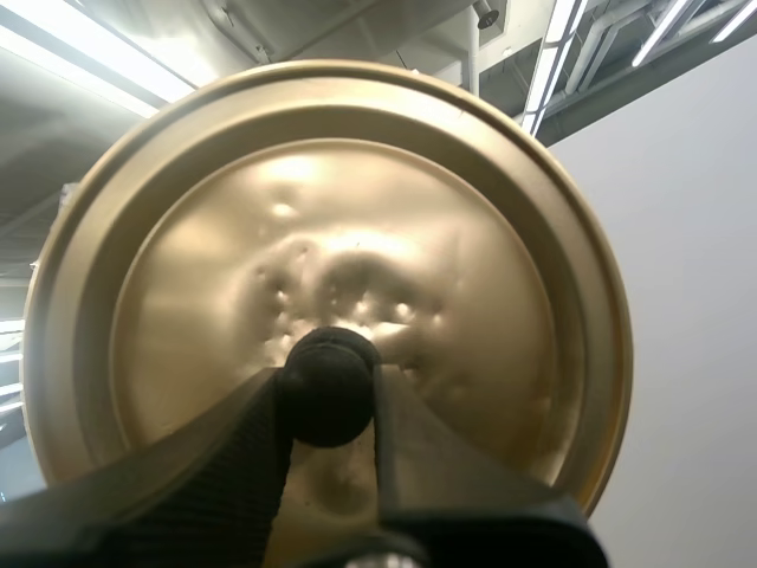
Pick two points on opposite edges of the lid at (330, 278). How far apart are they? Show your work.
Actual span: about 17.1 cm
Edges: (41, 263), (622, 295)
Span in pixels = sqrt((622 - 41)^2 + (295 - 263)^2) = 582 px
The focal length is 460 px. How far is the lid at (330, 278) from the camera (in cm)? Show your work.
Depth = focal length * actual span / span in pixels = 460 * 17.1 / 582 = 13.5 cm
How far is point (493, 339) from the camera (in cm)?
14.2
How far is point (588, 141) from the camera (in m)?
0.457
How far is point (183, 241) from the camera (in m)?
0.143
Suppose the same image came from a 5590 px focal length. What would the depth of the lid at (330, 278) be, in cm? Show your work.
Depth = focal length * actual span / span in pixels = 5590 * 17.1 / 582 = 164.2 cm
